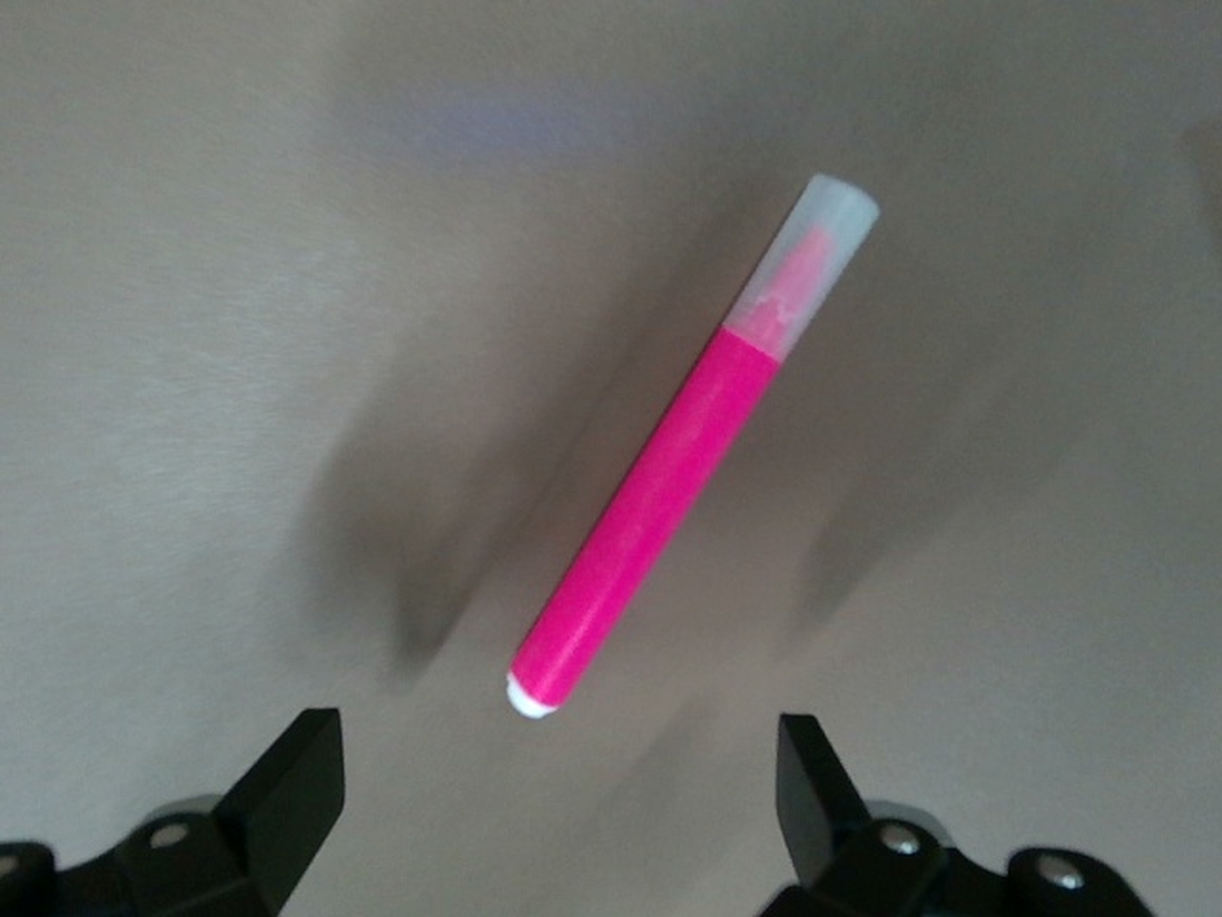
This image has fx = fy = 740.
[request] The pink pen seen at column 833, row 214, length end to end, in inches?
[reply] roughly 5.3in
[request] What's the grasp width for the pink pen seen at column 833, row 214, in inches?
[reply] roughly 0.6in
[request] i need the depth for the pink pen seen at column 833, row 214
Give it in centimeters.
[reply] roughly 14.8cm
